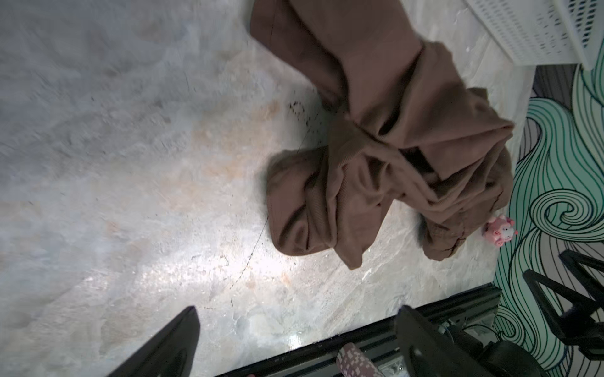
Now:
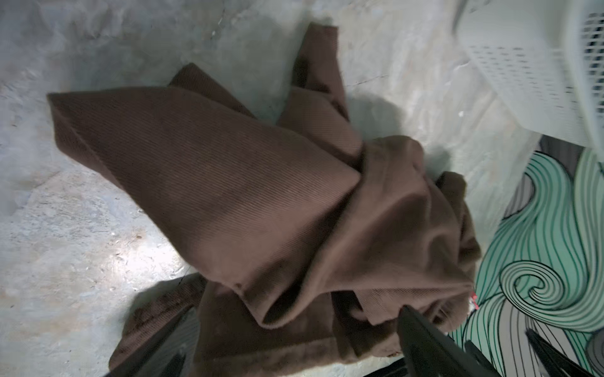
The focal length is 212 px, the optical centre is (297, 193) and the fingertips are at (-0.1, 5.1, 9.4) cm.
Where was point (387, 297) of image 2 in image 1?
[450, 151]
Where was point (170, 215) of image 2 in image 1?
[331, 40]
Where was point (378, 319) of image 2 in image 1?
[447, 173]
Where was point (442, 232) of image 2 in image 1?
[481, 101]
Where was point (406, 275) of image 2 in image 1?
[464, 122]
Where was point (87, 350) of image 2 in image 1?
[241, 199]
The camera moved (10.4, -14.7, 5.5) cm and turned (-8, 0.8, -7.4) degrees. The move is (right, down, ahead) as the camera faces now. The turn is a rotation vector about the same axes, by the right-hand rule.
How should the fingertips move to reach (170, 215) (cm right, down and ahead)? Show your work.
Same point in image 1: (331, 40)
Lens distortion: small, but non-square pixels can throw off triangulation
Depth ≈ 10.2 cm
Right of the camera = (x - centre x) * depth / focal length = (170 - 297) * 10.2 / 212 = -6.1 cm
Down from the camera = (y - centre y) * depth / focal length = (215 - 193) * 10.2 / 212 = 1.1 cm
Offset = (right, down, depth) - fingertips = (-6.1, 1.1, 10.2) - (-0.1, 5.1, 9.4) = (-6.0, -4.0, 0.8) cm
Would closing now pinch that exact spot? no
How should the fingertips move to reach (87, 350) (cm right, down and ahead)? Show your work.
Same point in image 1: (241, 199)
Lens distortion: small
Corrected for the turn = (241, 199) rotated by (8, -0.8, 7.4) degrees = (239, 162)
Shift in y = 162 - 350 = -188 px
Pixels from centre = 162 - 193 = -31 px
Depth = (focal length * move down - pixels from centre * move ahead) / shift = (212 * (-14.7) - (-31) * 5.5) / (-188) = (-3116.4 - (-170.5)) / (-188) = -2945.9 / (-188) = 15.7 cm
Right of the camera ≈ -15.7 cm
Down from the camera ≈ 11.0 cm
Offset = (right, down, depth) - fingertips = (-15.7, 11.0, 15.7) - (-0.1, 5.1, 9.4) = (-15.6, 5.9, 6.3) cm
Would closing now pinch that exact spot? no
